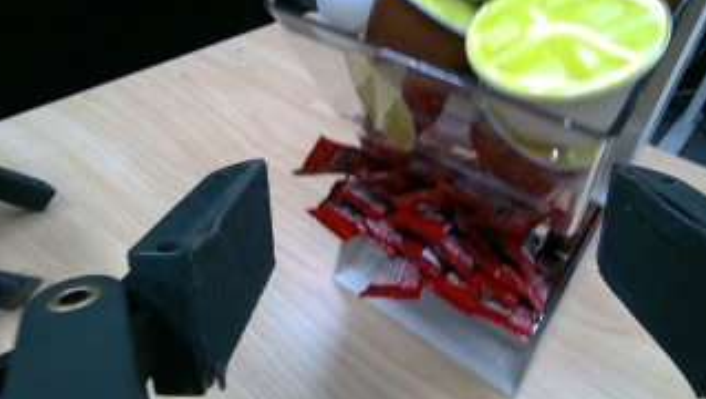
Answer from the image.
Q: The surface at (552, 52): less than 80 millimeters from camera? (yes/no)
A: No
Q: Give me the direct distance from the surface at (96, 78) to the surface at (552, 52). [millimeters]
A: Approximately 1440 millimeters.
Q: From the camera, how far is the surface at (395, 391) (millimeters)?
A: Maybe 276 millimeters.
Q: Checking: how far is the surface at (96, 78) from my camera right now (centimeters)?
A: Somewhere near 132.7 centimeters.
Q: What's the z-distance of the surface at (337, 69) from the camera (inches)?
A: 7.1 inches or so.
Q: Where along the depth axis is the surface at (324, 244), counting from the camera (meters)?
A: Looks like 0.354 meters.
